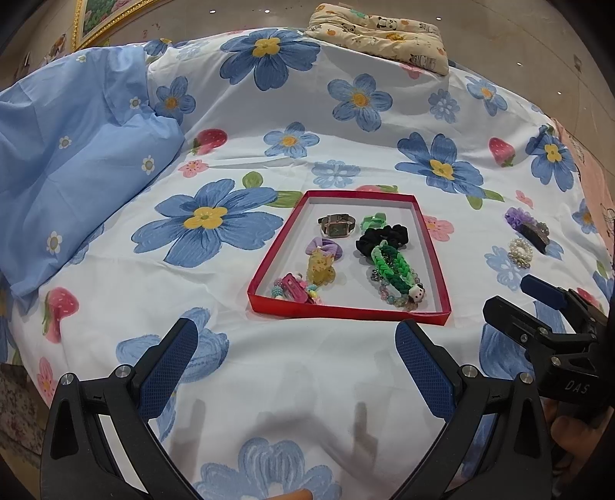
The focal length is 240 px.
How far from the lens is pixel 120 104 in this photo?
485mm

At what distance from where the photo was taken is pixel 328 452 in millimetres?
116

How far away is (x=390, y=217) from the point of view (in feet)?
1.306

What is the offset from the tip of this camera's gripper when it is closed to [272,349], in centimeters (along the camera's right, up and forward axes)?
(-1.8, -3.9, 4.1)

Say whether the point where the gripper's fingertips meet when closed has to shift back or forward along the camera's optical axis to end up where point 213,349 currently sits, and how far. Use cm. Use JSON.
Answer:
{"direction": "forward", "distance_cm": 2.9}

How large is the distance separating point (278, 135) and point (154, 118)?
408mm

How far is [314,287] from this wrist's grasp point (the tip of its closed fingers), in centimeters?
14.7

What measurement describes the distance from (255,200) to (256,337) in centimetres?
32.3

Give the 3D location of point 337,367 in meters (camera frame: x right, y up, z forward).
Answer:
(0.031, -0.085, 0.160)

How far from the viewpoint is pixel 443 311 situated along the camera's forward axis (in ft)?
0.674

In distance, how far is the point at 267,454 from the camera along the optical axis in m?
0.113

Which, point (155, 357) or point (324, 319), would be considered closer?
point (155, 357)

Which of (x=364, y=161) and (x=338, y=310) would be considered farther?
(x=364, y=161)

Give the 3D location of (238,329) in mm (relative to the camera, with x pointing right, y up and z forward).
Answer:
(-47, -62, 180)

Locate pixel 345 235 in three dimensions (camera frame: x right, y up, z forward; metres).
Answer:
(0.076, 0.027, 0.363)

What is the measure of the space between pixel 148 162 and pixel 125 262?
0.337 meters

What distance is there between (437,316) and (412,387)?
77 millimetres

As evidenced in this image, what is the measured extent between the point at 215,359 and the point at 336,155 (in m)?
0.547

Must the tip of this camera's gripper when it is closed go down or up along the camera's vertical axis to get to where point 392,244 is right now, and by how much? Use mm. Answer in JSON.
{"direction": "up", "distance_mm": 46}

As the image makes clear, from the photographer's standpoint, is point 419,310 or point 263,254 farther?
point 263,254

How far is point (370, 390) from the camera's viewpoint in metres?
0.145

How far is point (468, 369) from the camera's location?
0.061m

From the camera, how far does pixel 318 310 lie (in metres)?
0.224

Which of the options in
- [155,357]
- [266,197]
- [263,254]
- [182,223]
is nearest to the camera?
[155,357]

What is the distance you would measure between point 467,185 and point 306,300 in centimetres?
54.7

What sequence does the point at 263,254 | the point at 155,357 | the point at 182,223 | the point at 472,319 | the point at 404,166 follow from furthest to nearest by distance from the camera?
the point at 404,166 → the point at 182,223 → the point at 263,254 → the point at 472,319 → the point at 155,357

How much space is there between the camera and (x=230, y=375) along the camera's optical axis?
5.95 inches
